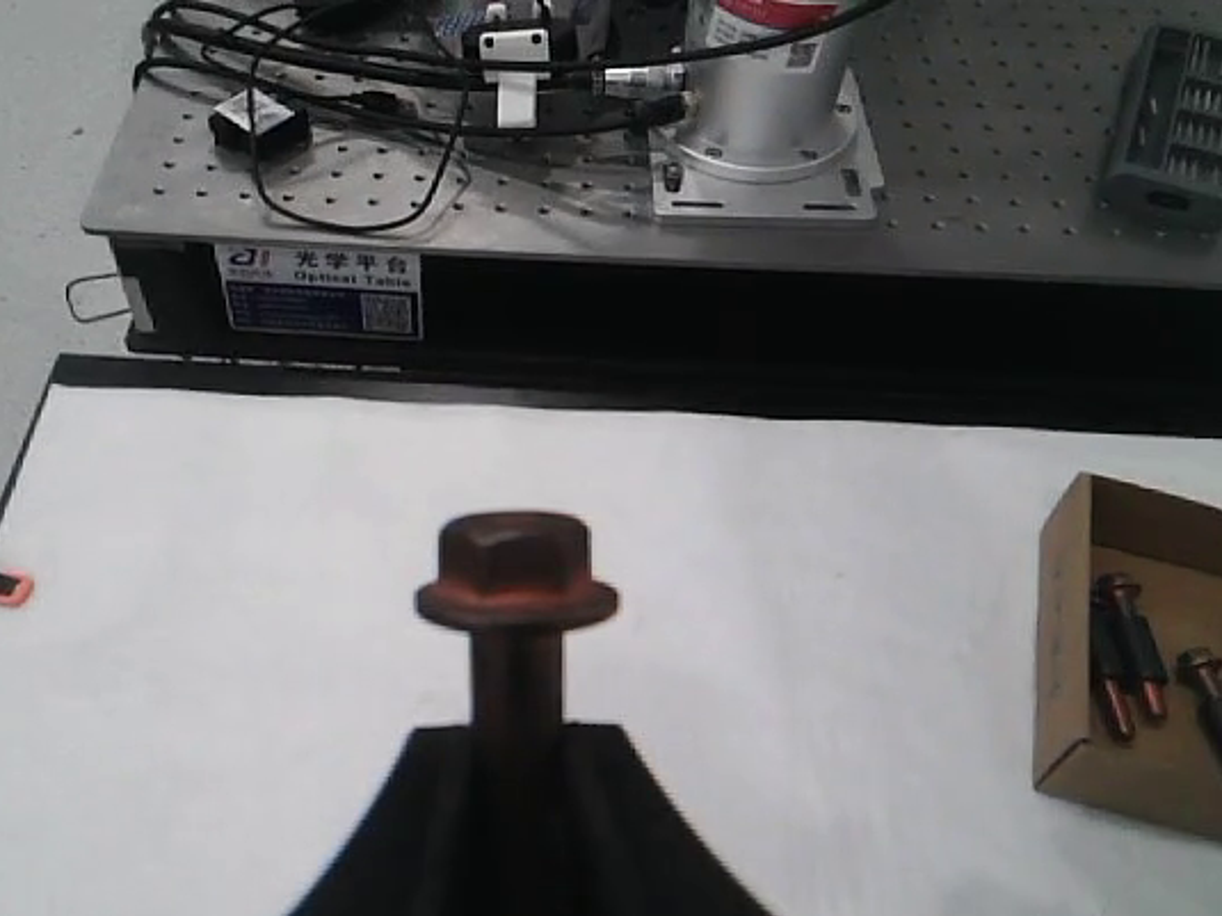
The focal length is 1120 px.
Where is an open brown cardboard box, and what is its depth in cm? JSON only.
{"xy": [1070, 663], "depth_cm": 48.7}
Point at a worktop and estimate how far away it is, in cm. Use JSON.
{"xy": [275, 688], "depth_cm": 52.0}
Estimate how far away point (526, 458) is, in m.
0.603
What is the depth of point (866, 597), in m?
0.554
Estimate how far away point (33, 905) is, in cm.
46.2
